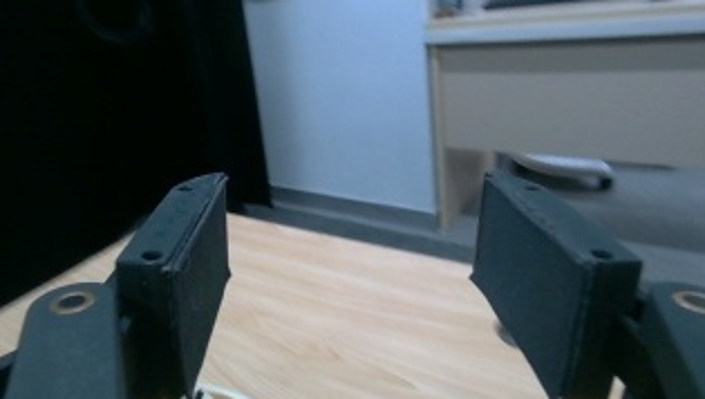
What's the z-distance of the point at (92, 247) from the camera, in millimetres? It's roughly 1701 millimetres from the lens.
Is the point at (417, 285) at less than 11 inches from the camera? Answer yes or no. No.
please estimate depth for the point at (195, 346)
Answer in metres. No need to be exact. Depth: 0.08 metres.
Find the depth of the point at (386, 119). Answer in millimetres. Maybe 1799 millimetres.
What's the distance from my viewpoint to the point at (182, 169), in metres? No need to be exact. Maybe 1.94 metres.
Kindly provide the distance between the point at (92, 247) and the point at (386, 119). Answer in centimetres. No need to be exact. approx 117 centimetres
